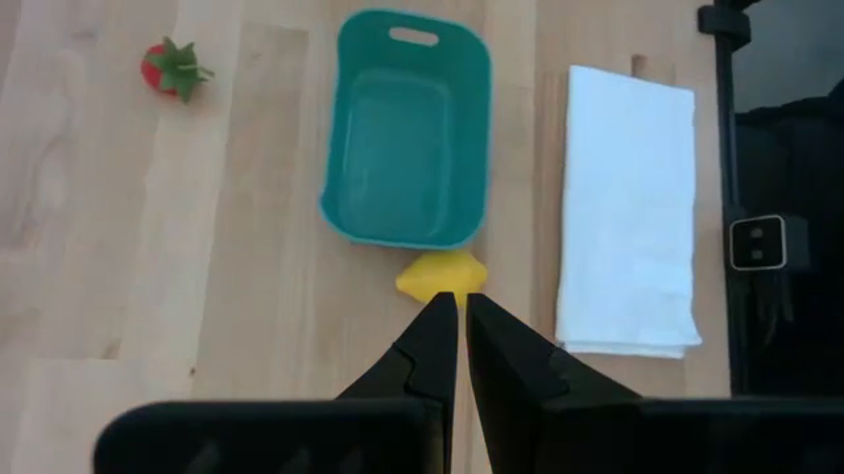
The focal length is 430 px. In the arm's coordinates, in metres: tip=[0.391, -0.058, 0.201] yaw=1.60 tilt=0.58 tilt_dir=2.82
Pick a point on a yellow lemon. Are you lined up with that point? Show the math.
Yellow lemon: pixel (442, 274)
Going straight down, the gripper lands at: (377, 321)
Error right in the image ~ 0.037 m
Error up in the image ~ 0.030 m
Image right, in the arm's axes = (cos(yaw), sin(yaw)) = (cos(1.60), sin(1.60)) = (-0.029, 1.000)
Image up, in the arm's axes = (-sin(yaw), cos(yaw)) = (-1.000, -0.029)
Move = error right * image right + error up * image up = 0.037 * (-0.029, 1.000) + 0.030 * (-1.000, -0.029) = (-0.031, 0.036) m
Target = tip + move = (0.391, -0.058) + (-0.031, 0.036) = (0.360, -0.022) m
Length of the move = sqrt((-0.031)**2 + 0.036**2) = 0.048 m
Lined up (within 0.02 m)? 0.048 >= 0.02, so no
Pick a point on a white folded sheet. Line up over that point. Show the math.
White folded sheet: pixel (627, 211)
Going straight down, the gripper lands at: (377, 321)
Error right in the image ~ 0.200 m
Error up in the image ~ 0.087 m
Image right, in the arm's axes = (cos(yaw), sin(yaw)) = (cos(1.60), sin(1.60)) = (-0.029, 1.000)
Image up, in the arm's axes = (-sin(yaw), cos(yaw)) = (-1.000, -0.029)
Move = error right * image right + error up * image up = 0.200 * (-0.029, 1.000) + 0.087 * (-1.000, -0.029) = (-0.093, 0.197) m
Target = tip + move = (0.391, -0.058) + (-0.093, 0.197) = (0.298, 0.139) m
Length of the move = sqrt((-0.093)**2 + 0.197**2) = 0.218 m
Lined up before moving (within 0.02 m)? 0.218 >= 0.02, so no
